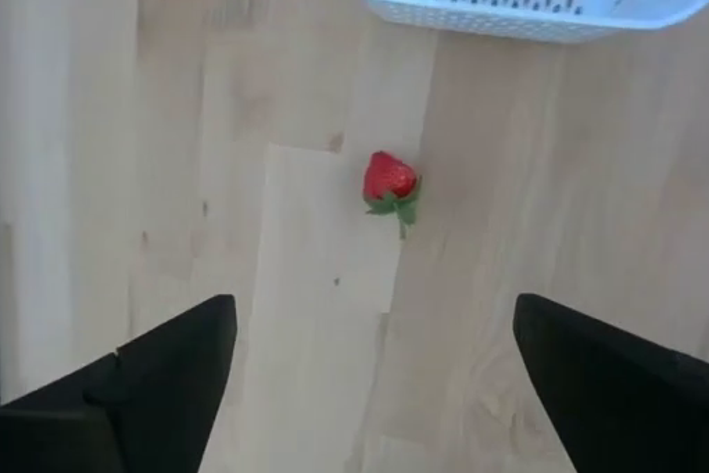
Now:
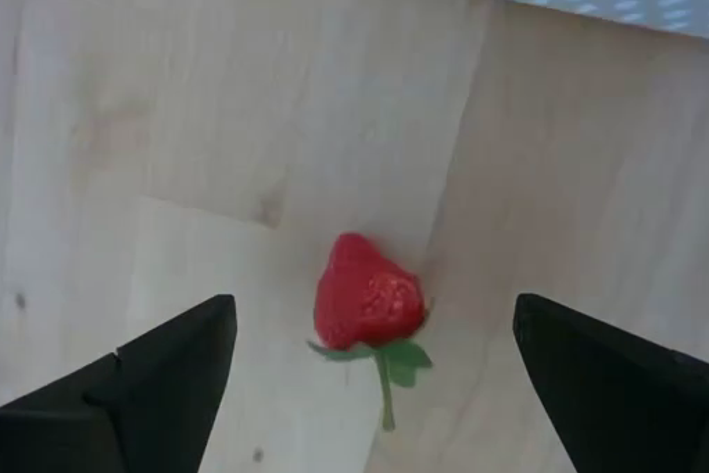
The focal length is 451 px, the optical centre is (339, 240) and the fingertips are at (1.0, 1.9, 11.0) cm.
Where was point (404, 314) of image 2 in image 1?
[406, 181]
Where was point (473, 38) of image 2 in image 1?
[431, 51]
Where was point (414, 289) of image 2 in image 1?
[410, 171]
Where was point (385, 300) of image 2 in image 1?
[396, 175]
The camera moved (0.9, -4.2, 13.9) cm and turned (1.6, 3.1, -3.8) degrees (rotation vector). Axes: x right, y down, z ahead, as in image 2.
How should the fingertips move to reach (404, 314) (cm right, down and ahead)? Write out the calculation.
Same point in image 1: (406, 181)
Lens distortion: small
With the camera's turn undone = (406, 181) rotated by (-1.6, -3.1, 3.8) degrees = (384, 198)
Parallax in y = 198 - 314 = -116 px
Pixels from centre = 198 - 240 = -42 px
Depth = (focal length * move down - pixels from centre * move ahead) / parallax = (451 * (-4.2) - (-42) * 13.9) / (-116) = (-1894.2 - (-583.8)) / (-116) = -1310.4 / (-116) = 11.3 cm
Right of the camera = (x - centre x) * depth / focal length = (404 - 339) * 11.3 / 451 = 1.6 cm
Down from the camera = (y - centre y) * depth / focal length = (314 - 240) * 11.3 / 451 = 1.9 cm
From the fingertips = (right, down, depth) - fingertips = (1.6, 1.9, 11.3) - (1.0, 1.9, 11.0) = (0.6, 0.0, 0.3) cm
Would closing now pinch that exact spot? yes
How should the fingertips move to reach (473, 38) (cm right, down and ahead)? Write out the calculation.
Same point in image 1: (431, 51)
Lens distortion: small
With the camera's turn undone = (431, 51) rotated by (-1.6, -3.1, 3.8) degrees = (417, 73)
Parallax in x = 417 - 473 = -56 px
Pixels from centre = 417 - 339 = 78 px
Depth = (focal length * move right - pixels from centre * move ahead) / parallax = (451 * 0.9 - 78 * 13.9) / (-56) = (405.9 - 1084.2) / (-56) = -678.3 / (-56) = 12.1 cm
Right of the camera = (x - centre x) * depth / focal length = (473 - 339) * 12.1 / 451 = 3.6 cm
Down from the camera = (y - centre y) * depth / focal length = (38 - 240) * 12.1 / 451 = -5.4 cm
From the fingertips = (right, down, depth) - fingertips = (3.6, -5.4, 12.1) - (1.0, 1.9, 11.0) = (2.6, -7.3, 1.1) cm
Would closing now pinch that exact spot? no
